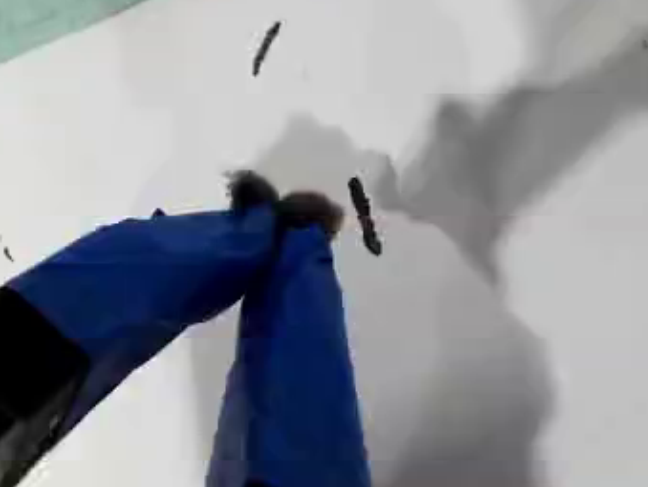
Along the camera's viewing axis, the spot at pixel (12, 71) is 0.210 m out.
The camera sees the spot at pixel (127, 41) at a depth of 0.198 m.
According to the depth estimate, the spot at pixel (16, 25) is 0.208 m from the camera.
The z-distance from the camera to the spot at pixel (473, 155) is 0.177 m.
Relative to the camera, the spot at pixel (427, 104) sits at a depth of 0.178 m.
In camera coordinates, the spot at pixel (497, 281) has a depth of 0.179 m.
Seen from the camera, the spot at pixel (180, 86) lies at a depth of 0.196 m.
